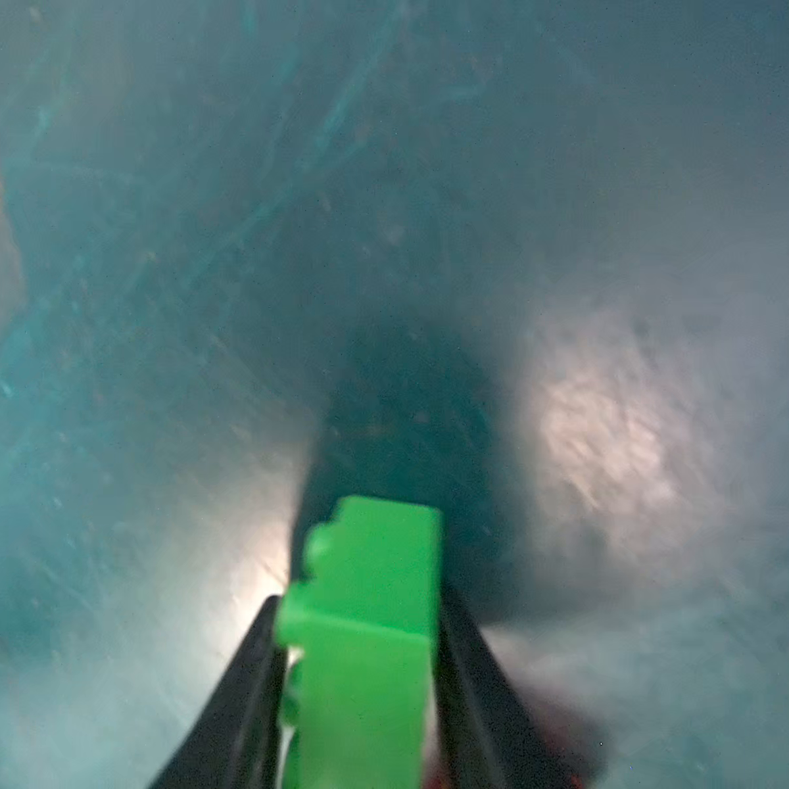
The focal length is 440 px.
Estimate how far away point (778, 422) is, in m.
0.076
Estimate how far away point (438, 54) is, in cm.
7.1
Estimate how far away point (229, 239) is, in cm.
8.4
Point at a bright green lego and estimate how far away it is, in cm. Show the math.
Pixel: (360, 615)
Edge pixels: (278, 640), (435, 649)
Size in the image = √((435 - 278)² + (649 - 640)²) = 157 px
Physical size ≈ 2.4 cm
Distance = focal length × physical size / size in the image = 440 × 2.4 / 157 = 6.7 cm
